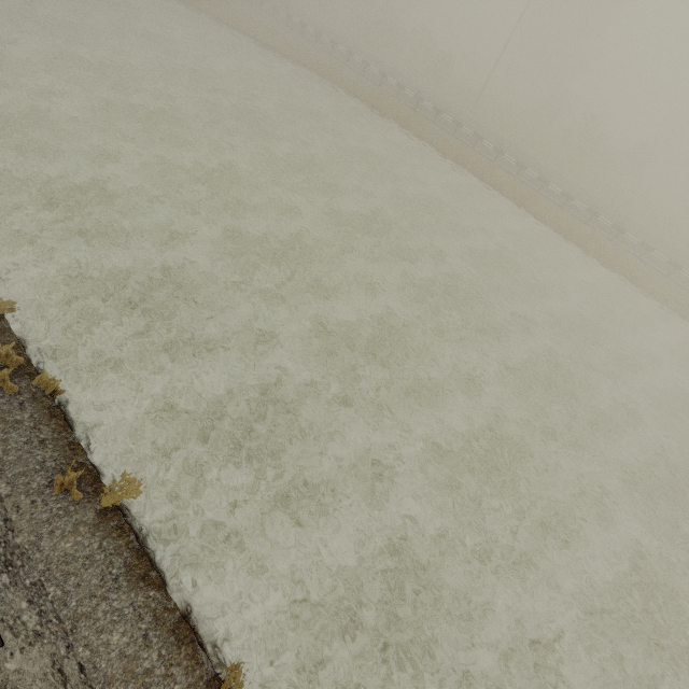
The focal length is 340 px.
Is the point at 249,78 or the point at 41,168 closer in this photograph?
the point at 41,168

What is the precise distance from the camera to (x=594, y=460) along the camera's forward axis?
38.7 ft

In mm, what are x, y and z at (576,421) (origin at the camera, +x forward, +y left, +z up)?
(12695, -8549, -2837)

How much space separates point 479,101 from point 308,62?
19.5 meters

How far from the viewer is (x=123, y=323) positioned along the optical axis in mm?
9758

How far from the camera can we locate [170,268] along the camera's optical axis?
37.7 feet

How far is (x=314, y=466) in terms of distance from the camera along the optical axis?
895 centimetres

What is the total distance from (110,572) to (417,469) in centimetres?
720

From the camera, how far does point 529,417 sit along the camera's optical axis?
39.9 feet

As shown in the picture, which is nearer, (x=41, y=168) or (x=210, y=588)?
(x=210, y=588)

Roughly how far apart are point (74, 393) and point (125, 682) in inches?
229

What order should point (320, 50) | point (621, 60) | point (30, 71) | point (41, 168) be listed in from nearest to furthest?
point (41, 168) → point (30, 71) → point (320, 50) → point (621, 60)

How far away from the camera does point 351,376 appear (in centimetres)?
1106

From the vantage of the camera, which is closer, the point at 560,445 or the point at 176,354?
the point at 176,354

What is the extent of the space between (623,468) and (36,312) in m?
18.8

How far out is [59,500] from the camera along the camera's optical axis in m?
6.10

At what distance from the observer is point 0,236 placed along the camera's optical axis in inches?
404

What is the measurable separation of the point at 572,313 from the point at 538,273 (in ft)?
9.40

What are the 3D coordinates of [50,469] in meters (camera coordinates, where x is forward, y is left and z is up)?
(6.36, 5.44, -2.32)

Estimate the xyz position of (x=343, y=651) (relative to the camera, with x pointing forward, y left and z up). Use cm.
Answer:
(688, 1, -614)

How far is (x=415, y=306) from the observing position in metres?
14.1

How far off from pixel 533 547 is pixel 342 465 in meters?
5.64

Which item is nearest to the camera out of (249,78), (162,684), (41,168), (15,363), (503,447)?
(162,684)
